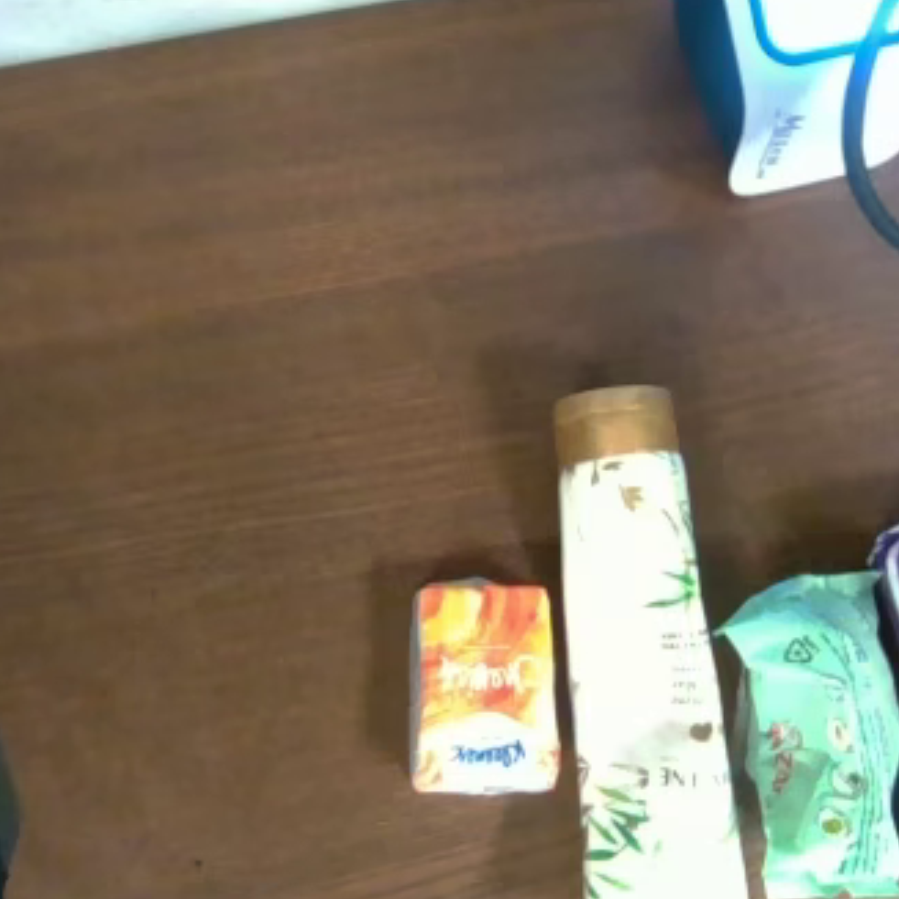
Operator: In terms of the image's left and right, which way does the small orange packet at (487, 743) go to reach the teal packet at (823, 727)?
Robot: Right
Operator: Would the fingertips undershoot the level of the small orange packet at (487, 743) were the gripper moved 10 centimetres forward along its axis?
Robot: Yes
